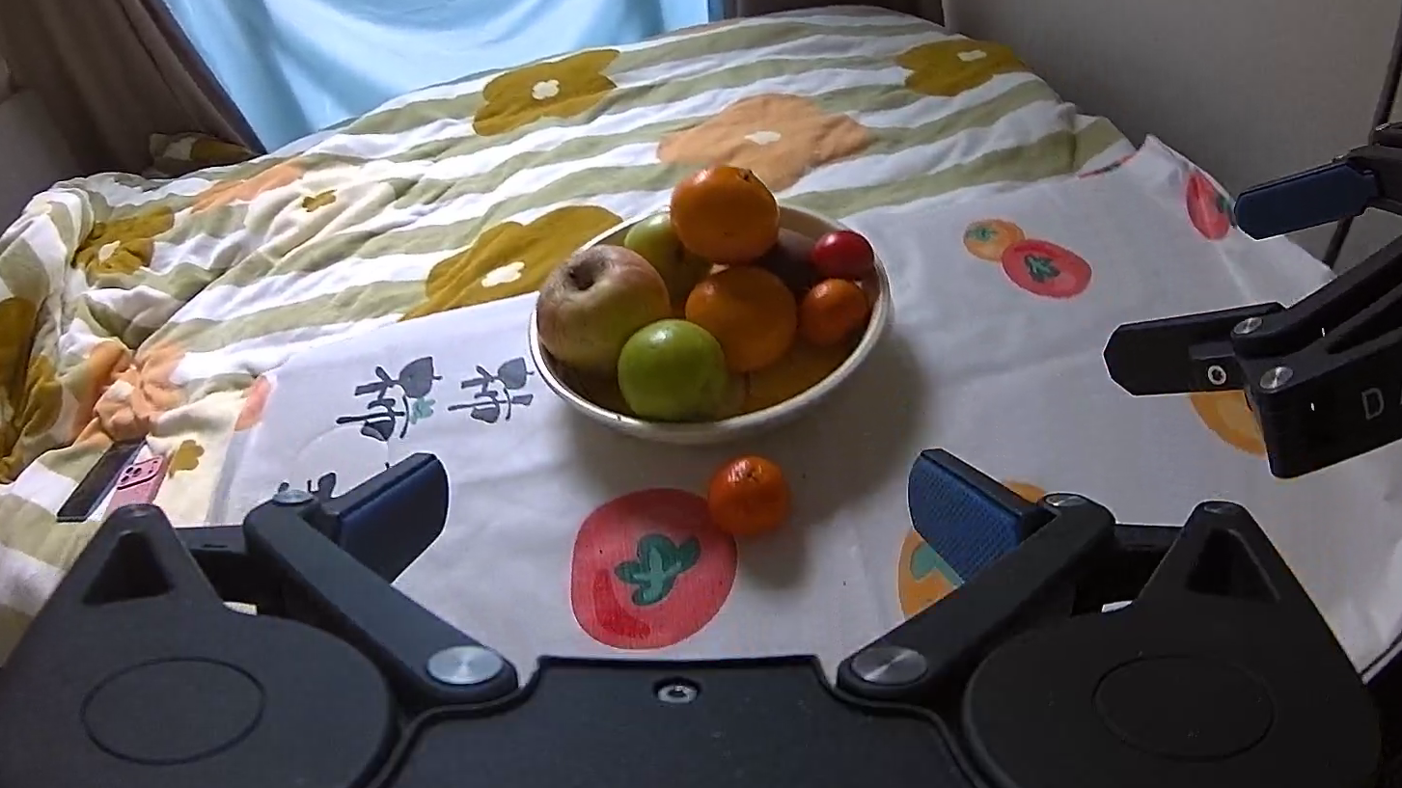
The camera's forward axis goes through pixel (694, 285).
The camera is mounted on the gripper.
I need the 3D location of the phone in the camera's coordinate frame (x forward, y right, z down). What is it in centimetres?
66.5, -70.3, 22.6

